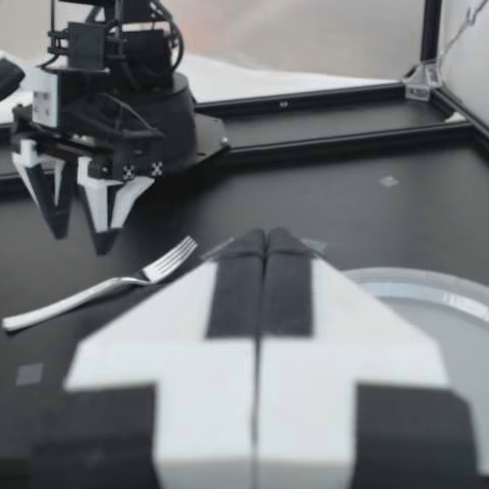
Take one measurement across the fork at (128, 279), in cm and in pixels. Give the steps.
Real size ≈ 18.9 cm
Edge pixels: (11, 332), (195, 250)
Size in the image = √((195 − 11)² + (332 − 250)²) = 201 px
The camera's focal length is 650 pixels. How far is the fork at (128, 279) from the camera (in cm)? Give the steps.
Depth = focal length × real size ÷ size in the image = 650 × 18.9 ÷ 201 = 61.1 cm
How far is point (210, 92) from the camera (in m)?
1.10
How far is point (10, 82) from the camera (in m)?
0.49
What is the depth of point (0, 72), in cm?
48.2
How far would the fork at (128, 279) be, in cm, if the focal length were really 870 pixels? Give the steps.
Depth = focal length × real size ÷ size in the image = 870 × 18.9 ÷ 201 = 81.8 cm
